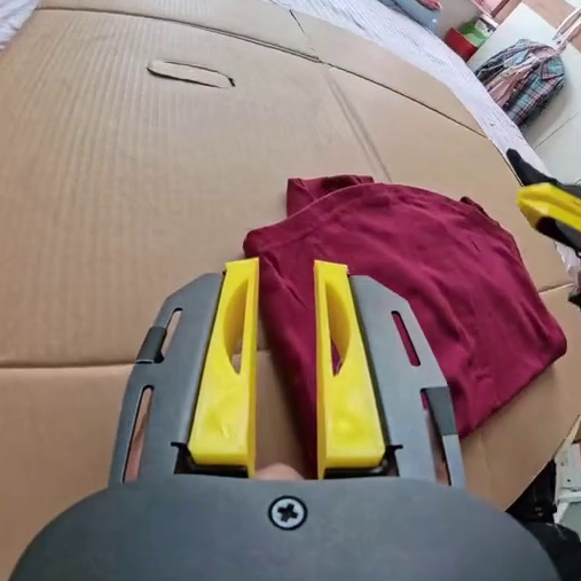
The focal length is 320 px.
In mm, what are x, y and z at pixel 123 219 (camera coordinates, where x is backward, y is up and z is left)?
(-347, 83, 200)

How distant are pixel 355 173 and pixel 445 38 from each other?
4.583m

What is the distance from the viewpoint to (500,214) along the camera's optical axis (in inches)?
35.18

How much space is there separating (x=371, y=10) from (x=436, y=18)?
56.83 inches

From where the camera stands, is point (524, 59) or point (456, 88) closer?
point (456, 88)

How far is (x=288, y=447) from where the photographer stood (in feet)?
1.060

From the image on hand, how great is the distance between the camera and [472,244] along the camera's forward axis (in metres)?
0.677

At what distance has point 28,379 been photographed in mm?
236

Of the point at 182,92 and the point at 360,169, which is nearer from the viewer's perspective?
the point at 182,92

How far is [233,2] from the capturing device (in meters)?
0.768

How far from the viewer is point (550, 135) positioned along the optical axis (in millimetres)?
2601

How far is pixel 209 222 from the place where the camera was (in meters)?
0.400

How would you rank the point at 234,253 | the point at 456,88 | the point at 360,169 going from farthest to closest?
the point at 456,88 → the point at 360,169 → the point at 234,253

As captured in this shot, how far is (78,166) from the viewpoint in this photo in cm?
34.5

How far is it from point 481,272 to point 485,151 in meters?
0.853

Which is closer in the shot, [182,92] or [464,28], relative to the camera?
[182,92]

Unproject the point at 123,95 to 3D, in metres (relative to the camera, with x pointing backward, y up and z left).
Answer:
(-0.425, 0.317, 0.276)

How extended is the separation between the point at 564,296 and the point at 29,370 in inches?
56.22

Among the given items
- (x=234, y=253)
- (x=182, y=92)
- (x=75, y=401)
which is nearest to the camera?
(x=75, y=401)

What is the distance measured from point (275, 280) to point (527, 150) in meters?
2.508

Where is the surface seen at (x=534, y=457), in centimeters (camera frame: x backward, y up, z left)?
(-53.4, -37.3, -53.0)

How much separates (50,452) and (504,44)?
4.916 meters

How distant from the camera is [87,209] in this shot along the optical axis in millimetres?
330
